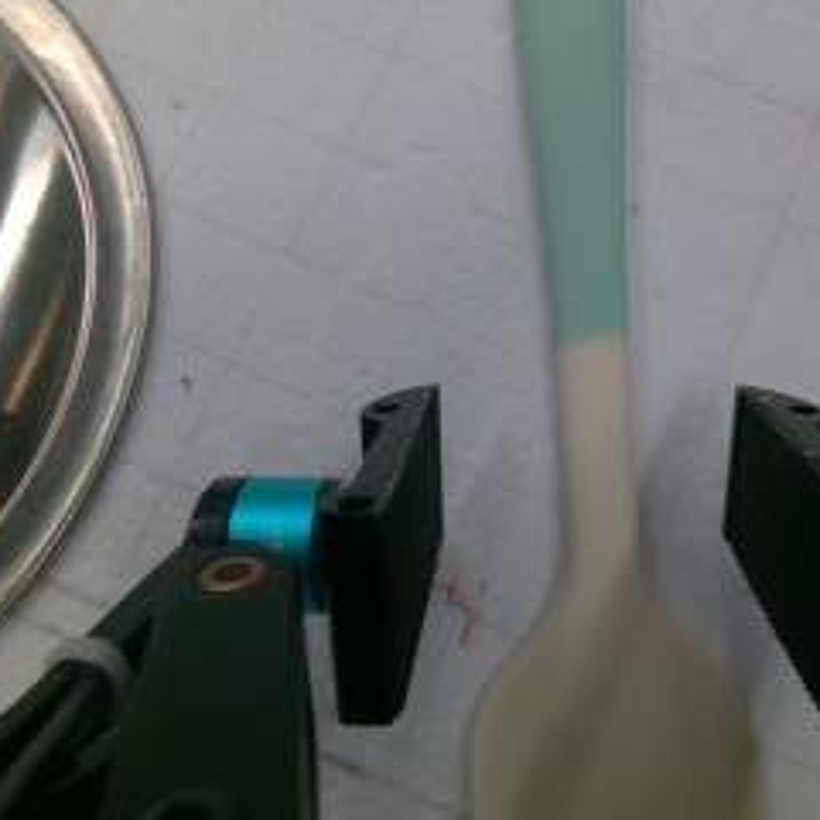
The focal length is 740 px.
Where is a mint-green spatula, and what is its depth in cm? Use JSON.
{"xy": [613, 739], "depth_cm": 10.7}
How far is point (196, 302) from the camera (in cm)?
11.7
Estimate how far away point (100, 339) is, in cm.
11.3
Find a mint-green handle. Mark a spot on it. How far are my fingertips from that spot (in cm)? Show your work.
Where the fingertips would meet: pixel (579, 459), depth ≈ 11.4 cm
Mint-green handle: pixel (579, 210), depth ≈ 12.1 cm
Forward = object depth - fingertip depth = 12.1 - 11.4 = 0.7 cm
Right of the fingertips ≈ 0.1 cm
Down from the fingertips ≈ -4.0 cm
Straight-line distance = sqrt(forward^2 + right^2 + down^2) = sqrt(0.7^2 + 0.1^2 + (-4.0)^2) = 4.1 cm
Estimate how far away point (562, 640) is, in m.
0.109
